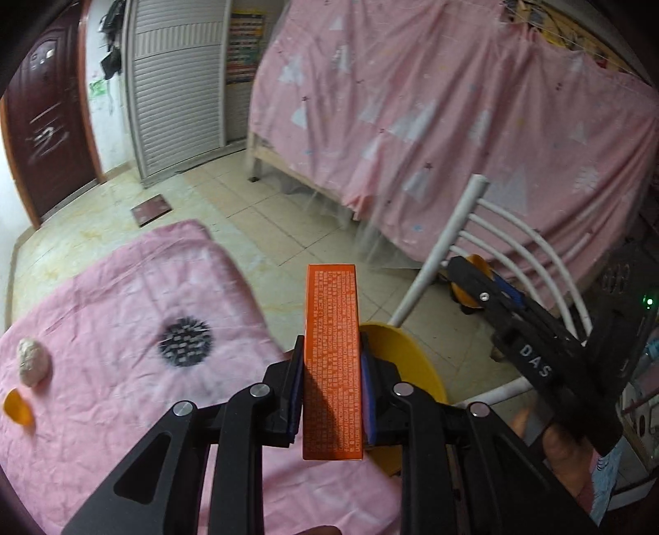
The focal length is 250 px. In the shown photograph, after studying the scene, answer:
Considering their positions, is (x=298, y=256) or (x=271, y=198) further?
(x=271, y=198)

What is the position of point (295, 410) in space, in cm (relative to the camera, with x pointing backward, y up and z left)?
(-7.6, -4.3, 1.2)

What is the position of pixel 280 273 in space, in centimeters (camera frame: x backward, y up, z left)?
(-123.2, 3.7, 24.7)

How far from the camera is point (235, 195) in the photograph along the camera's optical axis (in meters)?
1.56

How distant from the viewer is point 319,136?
3.784 feet

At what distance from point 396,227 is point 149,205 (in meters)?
1.61

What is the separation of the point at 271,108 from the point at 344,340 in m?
1.55

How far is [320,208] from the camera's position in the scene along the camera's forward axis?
1.39m

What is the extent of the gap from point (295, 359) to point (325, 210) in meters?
1.35

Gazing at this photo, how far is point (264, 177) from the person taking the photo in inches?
67.23

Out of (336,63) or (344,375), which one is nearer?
(344,375)

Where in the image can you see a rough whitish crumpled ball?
(32, 361)

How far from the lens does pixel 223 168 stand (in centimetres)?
176.0

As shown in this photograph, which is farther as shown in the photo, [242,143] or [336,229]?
[242,143]

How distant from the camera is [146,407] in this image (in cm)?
14.9

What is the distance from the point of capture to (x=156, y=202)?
4.607 feet

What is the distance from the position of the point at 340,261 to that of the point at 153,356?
119.4cm

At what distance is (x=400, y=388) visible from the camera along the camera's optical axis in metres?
0.08
